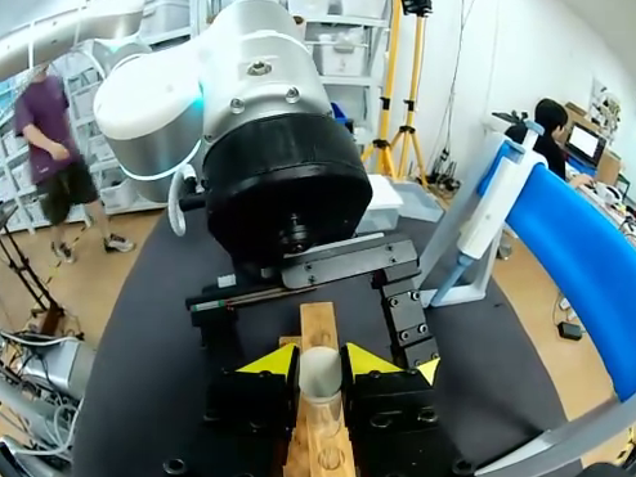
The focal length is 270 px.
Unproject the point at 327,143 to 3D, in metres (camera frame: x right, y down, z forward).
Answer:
(0.003, -0.032, 0.086)

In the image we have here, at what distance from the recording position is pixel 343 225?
0.121 meters

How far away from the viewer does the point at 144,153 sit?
20.1 cm

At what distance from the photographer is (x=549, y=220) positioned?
166 millimetres

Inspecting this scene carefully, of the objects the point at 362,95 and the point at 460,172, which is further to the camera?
the point at 460,172

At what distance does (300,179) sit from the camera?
0.080 meters

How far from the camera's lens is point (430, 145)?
2331 mm

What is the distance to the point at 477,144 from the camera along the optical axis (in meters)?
2.341

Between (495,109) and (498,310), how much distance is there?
2.704m

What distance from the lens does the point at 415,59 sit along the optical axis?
1499mm

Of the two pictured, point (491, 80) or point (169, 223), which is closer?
point (169, 223)

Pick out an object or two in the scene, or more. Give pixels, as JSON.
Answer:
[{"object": "tube", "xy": [319, 410]}]

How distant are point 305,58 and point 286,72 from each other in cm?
3.3

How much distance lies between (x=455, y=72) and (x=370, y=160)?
3.908 feet

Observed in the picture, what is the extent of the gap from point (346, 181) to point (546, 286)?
2.074 m

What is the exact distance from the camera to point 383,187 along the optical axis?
1.806ft

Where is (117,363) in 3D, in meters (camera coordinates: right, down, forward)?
(-0.296, 0.179, 0.286)

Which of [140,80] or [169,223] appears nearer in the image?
[140,80]
